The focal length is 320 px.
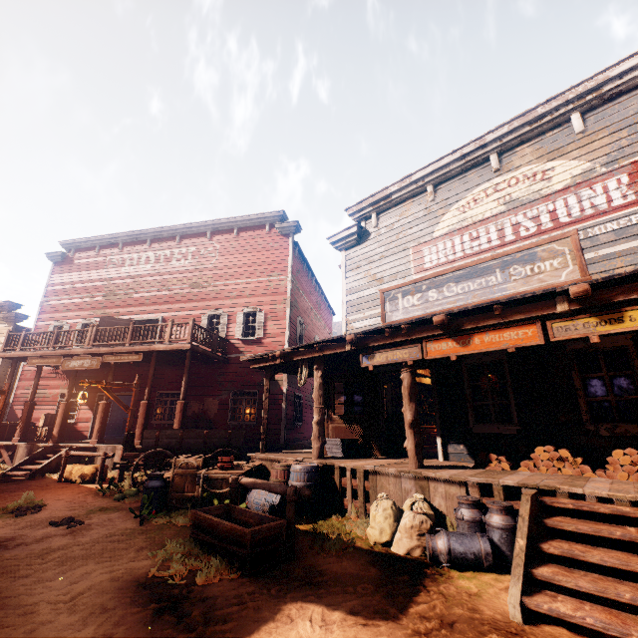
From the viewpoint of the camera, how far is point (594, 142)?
681cm

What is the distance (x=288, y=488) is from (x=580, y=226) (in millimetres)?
7582

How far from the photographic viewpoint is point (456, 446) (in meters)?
7.21

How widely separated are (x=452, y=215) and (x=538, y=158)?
217 cm

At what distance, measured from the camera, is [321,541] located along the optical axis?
498cm

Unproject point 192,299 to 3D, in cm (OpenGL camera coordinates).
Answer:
(-683, 105, -1727)

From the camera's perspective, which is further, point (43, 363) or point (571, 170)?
point (43, 363)

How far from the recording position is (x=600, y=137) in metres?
6.74

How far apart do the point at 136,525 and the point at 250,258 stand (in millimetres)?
13388

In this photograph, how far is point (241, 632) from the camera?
9.54 feet

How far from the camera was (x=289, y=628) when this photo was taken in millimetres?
2979

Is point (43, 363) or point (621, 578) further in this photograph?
point (43, 363)

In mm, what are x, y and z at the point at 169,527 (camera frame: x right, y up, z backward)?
(-2708, -3795, -5797)

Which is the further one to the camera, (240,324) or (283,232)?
(283,232)

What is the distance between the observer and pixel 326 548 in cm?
468

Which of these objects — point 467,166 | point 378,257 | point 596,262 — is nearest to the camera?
point 596,262

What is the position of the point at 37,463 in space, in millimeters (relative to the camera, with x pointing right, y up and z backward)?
(-10670, -5458, -12086)

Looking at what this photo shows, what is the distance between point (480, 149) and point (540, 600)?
359 inches

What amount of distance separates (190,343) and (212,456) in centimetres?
518

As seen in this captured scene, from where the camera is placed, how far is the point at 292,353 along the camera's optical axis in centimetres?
859

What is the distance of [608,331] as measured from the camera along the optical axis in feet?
14.5

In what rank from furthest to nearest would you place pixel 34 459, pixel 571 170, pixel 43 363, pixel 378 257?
pixel 43 363
pixel 34 459
pixel 378 257
pixel 571 170

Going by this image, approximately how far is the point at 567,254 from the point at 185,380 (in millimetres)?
12583
